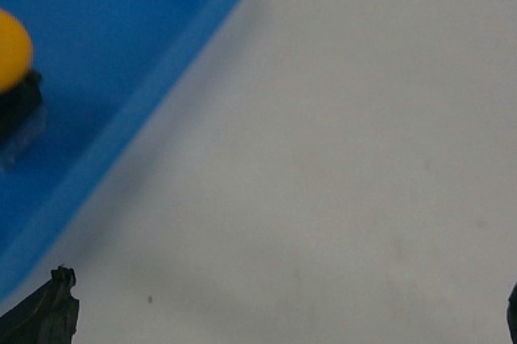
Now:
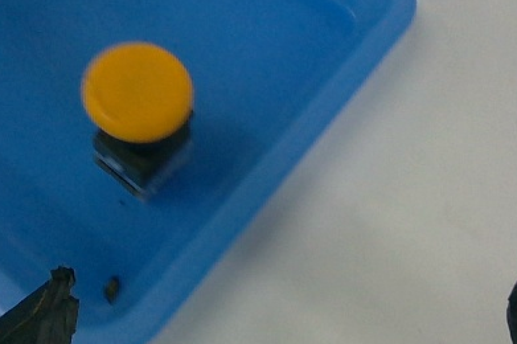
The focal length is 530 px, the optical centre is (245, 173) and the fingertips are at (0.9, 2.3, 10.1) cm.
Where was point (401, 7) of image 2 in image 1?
out of view
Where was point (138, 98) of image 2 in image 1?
out of view
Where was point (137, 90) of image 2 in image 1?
out of view
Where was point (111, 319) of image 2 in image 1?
out of view
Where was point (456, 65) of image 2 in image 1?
[292, 31]
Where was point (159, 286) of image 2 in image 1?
[20, 240]
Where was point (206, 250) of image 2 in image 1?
[65, 203]
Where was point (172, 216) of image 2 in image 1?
[32, 180]
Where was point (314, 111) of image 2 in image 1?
[158, 73]
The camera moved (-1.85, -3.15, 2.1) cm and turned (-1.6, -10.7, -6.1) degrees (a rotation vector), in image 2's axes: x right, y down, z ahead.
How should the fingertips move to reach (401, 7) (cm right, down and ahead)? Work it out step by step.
Match in image 1: out of view, so can't triangulate
Depth ≈ 27.6 cm
Right of the camera = (x − centre x) × depth / focal length = (401 − 245) × 27.6 / 530 = 8.1 cm
Down from the camera = (y − centre y) × depth / focal length = (7 − 173) × 27.6 / 530 = -8.6 cm
From the fingertips = (right, down, depth) − fingertips = (8.1, -8.6, 27.6) − (0.9, 2.3, 10.1) = (7.2, -10.9, 17.5) cm
Between the fingers? no
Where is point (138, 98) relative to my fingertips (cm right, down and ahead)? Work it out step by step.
Match in image 1: out of view, so can't triangulate
Depth ≈ 18.6 cm
Right of the camera = (x − centre x) × depth / focal length = (138 − 245) × 18.6 / 530 = -3.8 cm
Down from the camera = (y − centre y) × depth / focal length = (98 − 173) × 18.6 / 530 = -2.6 cm
From the fingertips = (right, down, depth) − fingertips = (-3.8, -2.6, 18.6) − (0.9, 2.3, 10.1) = (-4.7, -4.9, 8.5) cm
Between the fingers? no
